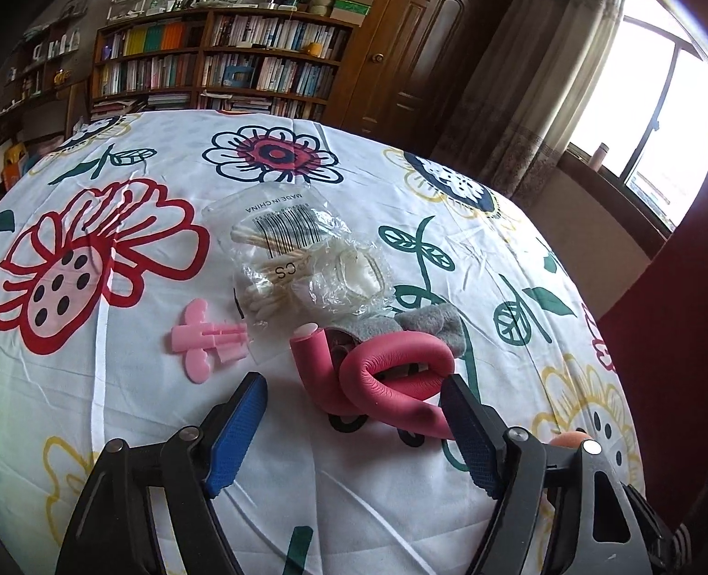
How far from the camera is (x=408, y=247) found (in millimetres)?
225

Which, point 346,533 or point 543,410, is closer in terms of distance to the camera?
point 346,533

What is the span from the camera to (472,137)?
1.435 metres

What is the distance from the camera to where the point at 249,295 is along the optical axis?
5.49 inches

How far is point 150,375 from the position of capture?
0.329 ft

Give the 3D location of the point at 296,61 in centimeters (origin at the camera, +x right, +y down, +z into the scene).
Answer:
(-31.9, -126.9, 118.8)

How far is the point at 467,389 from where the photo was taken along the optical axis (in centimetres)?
9.6

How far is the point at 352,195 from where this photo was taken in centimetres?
25.3

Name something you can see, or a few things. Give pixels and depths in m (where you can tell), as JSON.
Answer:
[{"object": "bent pink foam roller", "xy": [389, 384]}, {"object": "grey fuzzy cloth", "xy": [428, 321], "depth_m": 0.147}]

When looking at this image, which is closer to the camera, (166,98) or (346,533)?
(346,533)

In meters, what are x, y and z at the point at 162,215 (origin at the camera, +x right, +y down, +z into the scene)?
(-0.134, -0.052, 0.162)

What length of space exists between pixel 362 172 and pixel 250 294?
0.690ft

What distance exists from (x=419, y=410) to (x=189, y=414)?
3.93 inches

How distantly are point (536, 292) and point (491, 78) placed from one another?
66.54 inches

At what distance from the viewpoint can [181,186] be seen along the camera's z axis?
0.188 meters

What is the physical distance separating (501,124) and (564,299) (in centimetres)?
146.7

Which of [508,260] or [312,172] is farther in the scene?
[508,260]

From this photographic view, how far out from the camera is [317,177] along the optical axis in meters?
0.256
